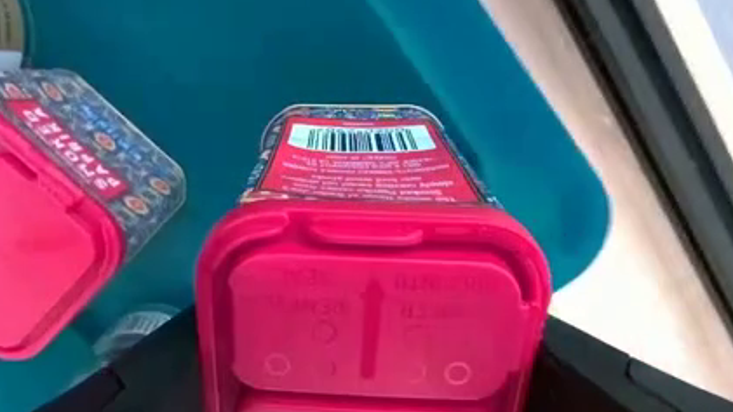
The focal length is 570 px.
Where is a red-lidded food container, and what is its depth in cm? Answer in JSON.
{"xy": [373, 275], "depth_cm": 7.4}
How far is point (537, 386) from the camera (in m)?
0.078
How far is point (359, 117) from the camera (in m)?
0.123
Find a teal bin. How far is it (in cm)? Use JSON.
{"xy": [230, 18], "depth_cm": 20.3}
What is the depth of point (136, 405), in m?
0.064
